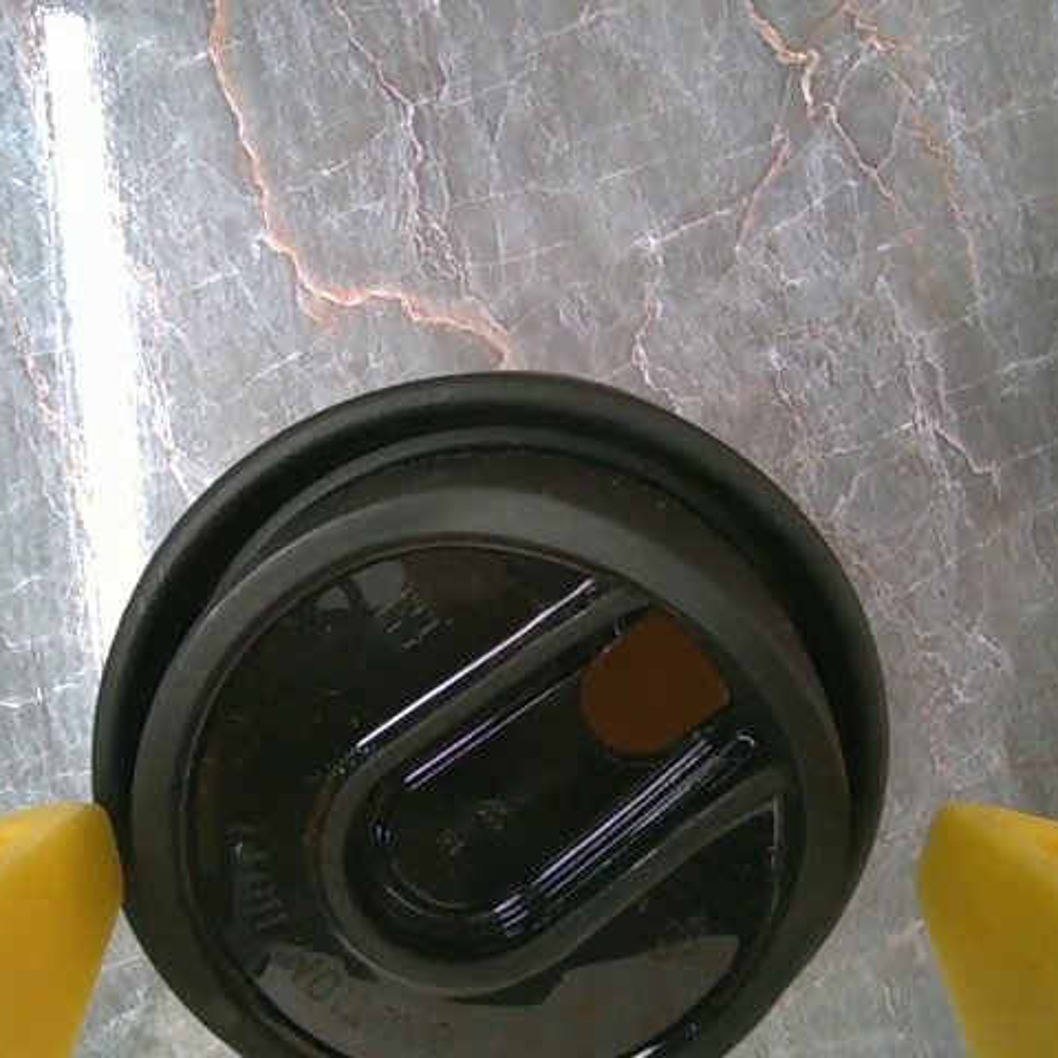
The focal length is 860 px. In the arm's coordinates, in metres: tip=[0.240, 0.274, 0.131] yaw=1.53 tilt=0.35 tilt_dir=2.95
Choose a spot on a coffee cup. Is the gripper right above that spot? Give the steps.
Coffee cup: pixel (503, 776)
Going straight down, the gripper lands at: (519, 845)
Gap right in the image ≈ -0.001 m
Gap up in the image ≈ 0.010 m
Image right, in the arm's axes = (cos(yaw), sin(yaw)) = (cos(1.53), sin(1.53)) = (0.041, 0.999)
Image up, in the arm's axes = (-sin(yaw), cos(yaw)) = (-0.999, 0.041)
Move = gap right × image right + gap up × image up = -0.001 × (0.041, 0.999) + 0.010 × (-0.999, 0.041) = (-0.010, -0.001) m
Target = tip + move = (0.240, 0.274) + (-0.010, -0.001) = (0.230, 0.273) m
Distance to move = √((-0.010)² + (-0.001)²) = 0.010 m
Lined up (within 0.02 m)? 0.010 < 0.02, so yes
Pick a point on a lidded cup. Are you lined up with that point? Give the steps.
Lidded cup: pixel (497, 664)
Going straight down, the gripper lands at: (519, 845)
Gap right in the image ≈ -0.002 m
Gap up in the image ≈ 0.022 m
Image right, in the arm's axes = (cos(yaw), sin(yaw)) = (cos(1.53), sin(1.53)) = (0.041, 0.999)
Image up, in the arm's axes = (-sin(yaw), cos(yaw)) = (-0.999, 0.041)
Move = gap right × image right + gap up × image up = -0.002 × (0.041, 0.999) + 0.022 × (-0.999, 0.041) = (-0.022, -0.001) m
Target = tip + move = (0.240, 0.274) + (-0.022, -0.001) = (0.218, 0.273) m
Distance to move = √((-0.022)² + (-0.001)²) = 0.022 m
Lined up (within 0.02 m)? 0.022 ≥ 0.02, so no
